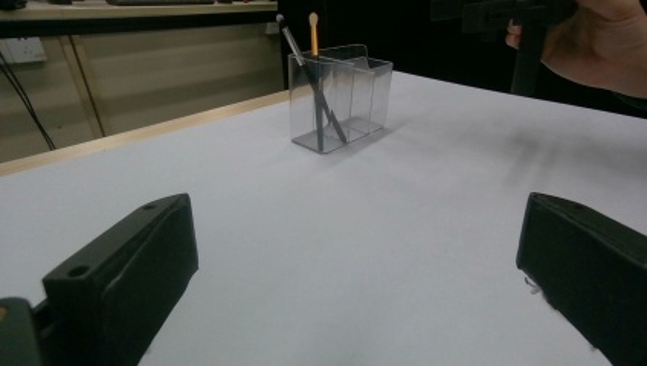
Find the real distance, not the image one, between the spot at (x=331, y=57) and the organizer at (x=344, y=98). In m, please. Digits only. 0.076
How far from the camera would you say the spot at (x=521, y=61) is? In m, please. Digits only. 0.355
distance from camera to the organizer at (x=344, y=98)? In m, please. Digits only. 0.362
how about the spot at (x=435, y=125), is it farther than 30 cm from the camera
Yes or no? Yes.
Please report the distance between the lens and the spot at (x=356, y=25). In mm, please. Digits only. 1454
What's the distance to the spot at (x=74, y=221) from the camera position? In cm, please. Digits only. 26.2
